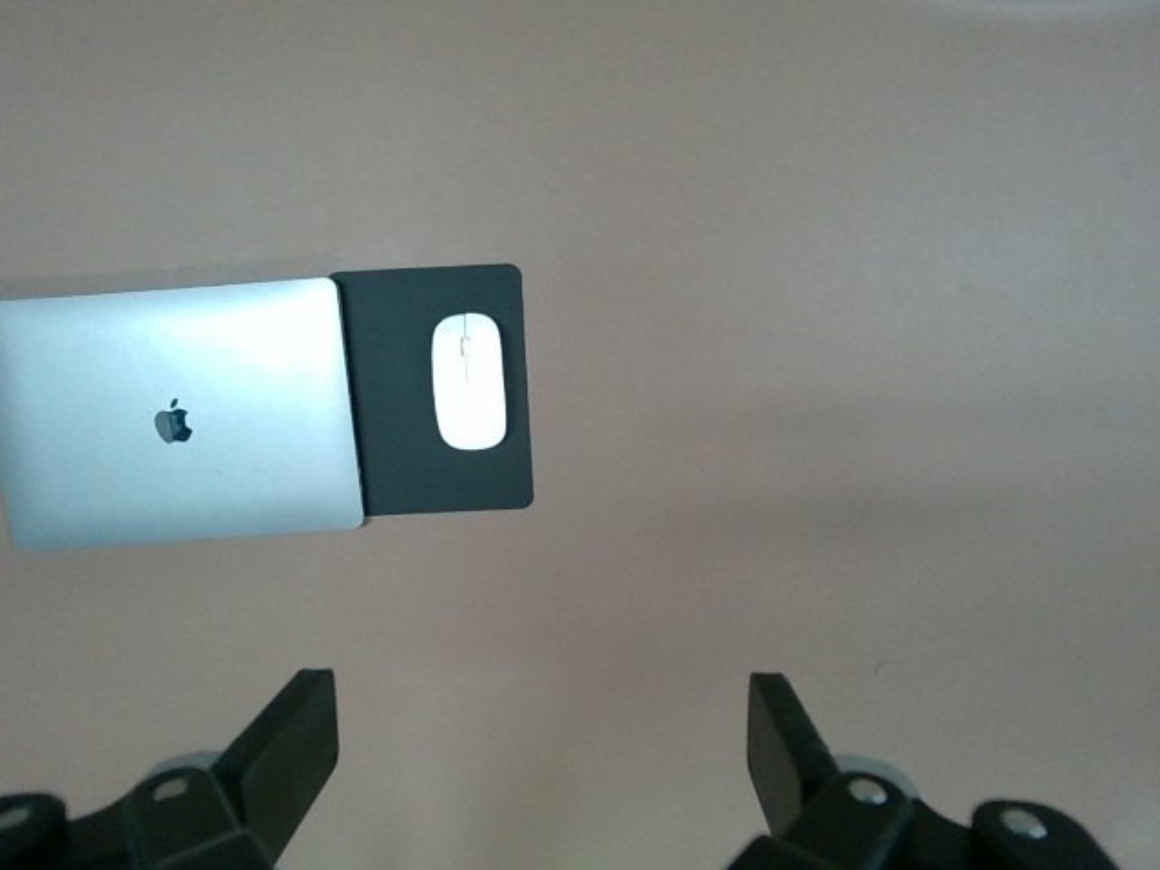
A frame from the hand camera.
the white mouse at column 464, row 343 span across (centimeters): 5.9
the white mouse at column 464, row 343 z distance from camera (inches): 23.1
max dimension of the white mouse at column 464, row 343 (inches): 4.4
